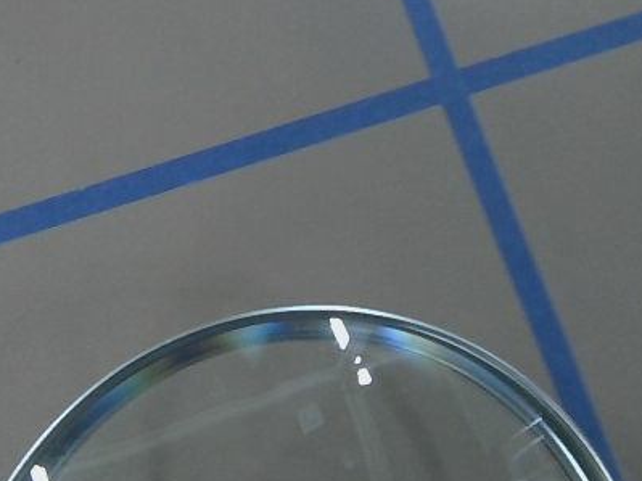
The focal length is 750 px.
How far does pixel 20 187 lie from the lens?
251 millimetres

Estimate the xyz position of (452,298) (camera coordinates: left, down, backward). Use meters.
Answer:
(-0.045, 0.020, -0.255)

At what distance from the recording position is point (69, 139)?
255 millimetres

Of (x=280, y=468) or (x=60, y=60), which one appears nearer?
(x=280, y=468)

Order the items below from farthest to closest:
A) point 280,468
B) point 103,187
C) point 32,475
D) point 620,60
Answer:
1. point 620,60
2. point 103,187
3. point 280,468
4. point 32,475

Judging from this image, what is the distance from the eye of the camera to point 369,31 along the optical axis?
0.880 ft

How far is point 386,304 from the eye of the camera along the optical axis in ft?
0.830

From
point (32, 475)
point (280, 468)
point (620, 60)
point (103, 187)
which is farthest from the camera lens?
point (620, 60)

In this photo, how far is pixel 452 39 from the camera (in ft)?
0.886

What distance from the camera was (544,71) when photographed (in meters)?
0.270

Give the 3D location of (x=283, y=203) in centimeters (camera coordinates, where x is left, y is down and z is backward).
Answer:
(1.3, -1.3, -25.6)

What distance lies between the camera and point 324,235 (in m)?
0.255

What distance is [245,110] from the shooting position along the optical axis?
26.0cm

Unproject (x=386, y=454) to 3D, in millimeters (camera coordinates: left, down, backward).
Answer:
(-20, 66, -229)

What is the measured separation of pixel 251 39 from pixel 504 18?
0.298ft

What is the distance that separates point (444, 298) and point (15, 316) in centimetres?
14.4

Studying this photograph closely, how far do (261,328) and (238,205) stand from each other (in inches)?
2.30

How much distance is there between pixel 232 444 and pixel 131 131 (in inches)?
4.39

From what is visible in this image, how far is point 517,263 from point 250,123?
4.08 inches

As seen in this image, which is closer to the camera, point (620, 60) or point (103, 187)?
point (103, 187)

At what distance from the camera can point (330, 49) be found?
0.873 feet

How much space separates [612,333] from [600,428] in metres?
0.032
